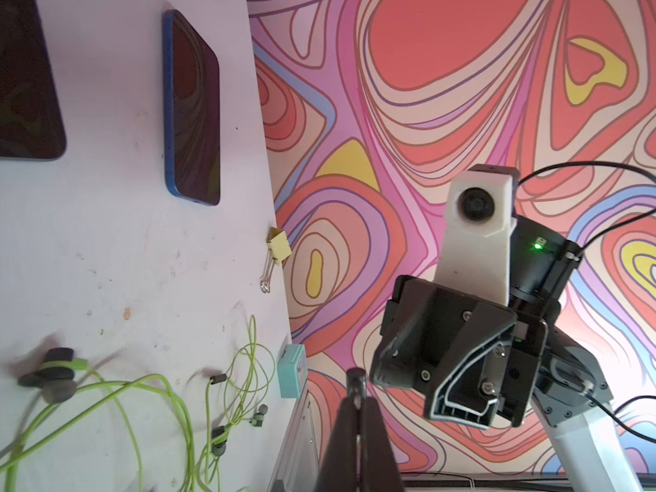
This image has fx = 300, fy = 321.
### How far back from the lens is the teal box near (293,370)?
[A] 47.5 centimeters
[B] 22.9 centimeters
[A]

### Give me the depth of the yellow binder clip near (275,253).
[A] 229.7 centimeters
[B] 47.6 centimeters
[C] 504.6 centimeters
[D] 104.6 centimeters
[B]

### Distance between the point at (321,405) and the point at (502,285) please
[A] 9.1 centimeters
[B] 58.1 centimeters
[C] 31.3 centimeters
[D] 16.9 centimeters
[B]

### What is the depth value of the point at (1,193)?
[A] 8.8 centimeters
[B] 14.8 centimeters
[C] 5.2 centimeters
[B]

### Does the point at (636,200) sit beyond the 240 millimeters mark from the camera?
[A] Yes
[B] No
[A]

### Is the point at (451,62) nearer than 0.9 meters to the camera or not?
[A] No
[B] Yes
[B]

